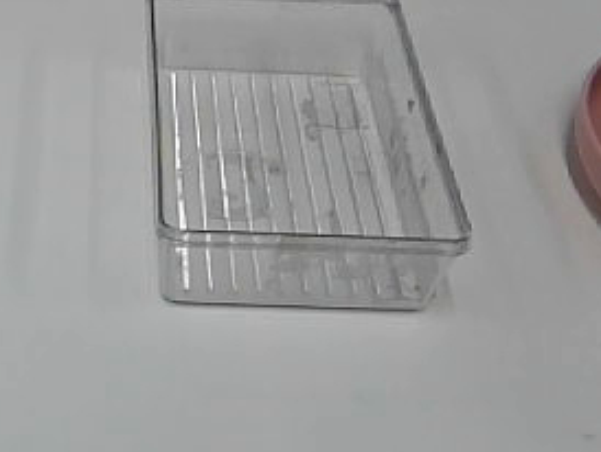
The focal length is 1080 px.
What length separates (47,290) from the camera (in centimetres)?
46.6

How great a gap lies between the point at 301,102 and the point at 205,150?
0.070 metres

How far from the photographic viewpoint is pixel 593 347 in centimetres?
50.5

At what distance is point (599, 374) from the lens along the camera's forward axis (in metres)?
0.493

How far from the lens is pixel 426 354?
1.585 feet

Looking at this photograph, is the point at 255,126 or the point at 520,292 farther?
the point at 255,126

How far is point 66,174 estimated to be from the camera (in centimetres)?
52.2

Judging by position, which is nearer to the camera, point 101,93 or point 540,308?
point 540,308

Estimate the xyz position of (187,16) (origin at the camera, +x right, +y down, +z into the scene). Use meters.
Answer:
(-0.060, -0.112, 0.583)

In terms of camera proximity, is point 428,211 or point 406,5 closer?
point 428,211

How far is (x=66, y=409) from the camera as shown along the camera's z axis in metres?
0.424

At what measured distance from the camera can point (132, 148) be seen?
0.545 m

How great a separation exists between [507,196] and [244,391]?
19.3cm

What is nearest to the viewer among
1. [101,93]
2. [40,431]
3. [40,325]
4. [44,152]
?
[40,431]

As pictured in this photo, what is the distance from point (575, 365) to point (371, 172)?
139 mm

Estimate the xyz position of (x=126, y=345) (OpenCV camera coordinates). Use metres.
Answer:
(-0.073, 0.051, 0.453)

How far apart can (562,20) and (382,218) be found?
8.84 inches

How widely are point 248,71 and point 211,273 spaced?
171mm

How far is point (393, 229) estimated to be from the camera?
21.12 inches

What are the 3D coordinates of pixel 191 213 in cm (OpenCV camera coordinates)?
(-5.2, -0.6, 51.9)

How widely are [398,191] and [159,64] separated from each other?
134mm

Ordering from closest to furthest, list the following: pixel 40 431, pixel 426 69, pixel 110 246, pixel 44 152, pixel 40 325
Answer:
pixel 40 431
pixel 40 325
pixel 110 246
pixel 44 152
pixel 426 69

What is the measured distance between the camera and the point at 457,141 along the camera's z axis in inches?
23.38
